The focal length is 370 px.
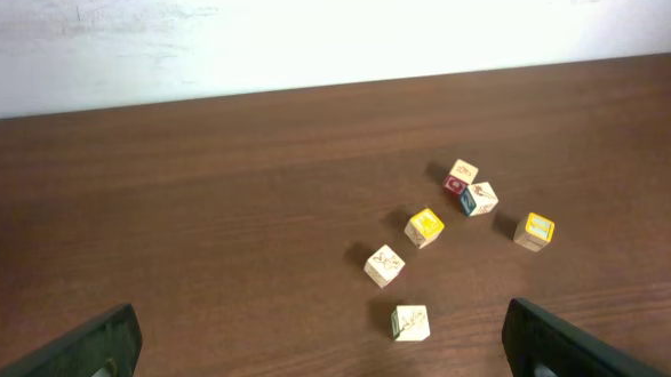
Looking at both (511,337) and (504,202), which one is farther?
(504,202)

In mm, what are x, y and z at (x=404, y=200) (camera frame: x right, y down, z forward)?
(90, 16, 493)

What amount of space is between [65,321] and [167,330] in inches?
4.25

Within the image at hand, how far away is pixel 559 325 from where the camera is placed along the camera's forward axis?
80mm

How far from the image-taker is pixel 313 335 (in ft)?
1.275

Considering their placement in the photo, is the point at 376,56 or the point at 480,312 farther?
the point at 376,56

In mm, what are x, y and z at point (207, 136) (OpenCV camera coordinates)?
(-184, -75, 528)

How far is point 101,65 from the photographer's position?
1.619 feet

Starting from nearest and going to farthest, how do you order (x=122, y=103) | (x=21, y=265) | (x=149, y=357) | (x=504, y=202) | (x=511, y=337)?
(x=511, y=337)
(x=149, y=357)
(x=21, y=265)
(x=504, y=202)
(x=122, y=103)

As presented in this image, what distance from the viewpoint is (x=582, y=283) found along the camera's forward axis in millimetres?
447

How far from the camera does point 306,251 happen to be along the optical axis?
0.442 meters

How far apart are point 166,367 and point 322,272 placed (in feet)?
0.612

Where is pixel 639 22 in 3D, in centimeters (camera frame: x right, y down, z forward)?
(52.0, -28.5, 64.7)

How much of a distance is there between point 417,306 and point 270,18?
1.327 feet

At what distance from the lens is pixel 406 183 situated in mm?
509

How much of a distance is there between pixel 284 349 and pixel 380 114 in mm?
364

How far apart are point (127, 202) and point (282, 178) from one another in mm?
199

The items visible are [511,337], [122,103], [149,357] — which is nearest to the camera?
[511,337]

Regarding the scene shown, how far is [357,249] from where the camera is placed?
44.8 centimetres

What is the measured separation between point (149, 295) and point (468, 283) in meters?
0.360

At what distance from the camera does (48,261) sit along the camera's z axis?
41.0 centimetres

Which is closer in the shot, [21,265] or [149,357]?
[149,357]

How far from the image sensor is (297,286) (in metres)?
0.417
